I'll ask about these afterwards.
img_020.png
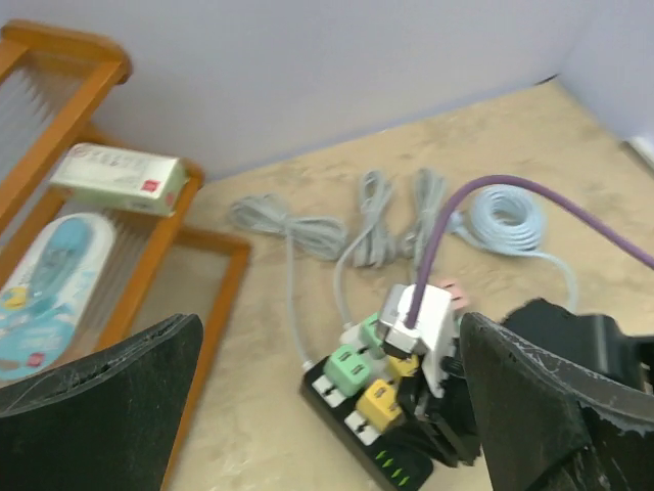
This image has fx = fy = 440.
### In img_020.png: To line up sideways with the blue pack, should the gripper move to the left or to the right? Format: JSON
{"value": "left"}

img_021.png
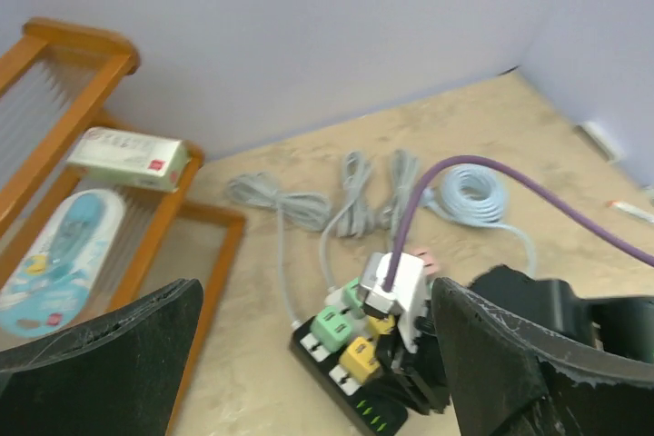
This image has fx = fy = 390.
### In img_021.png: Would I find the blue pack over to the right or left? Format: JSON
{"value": "left"}

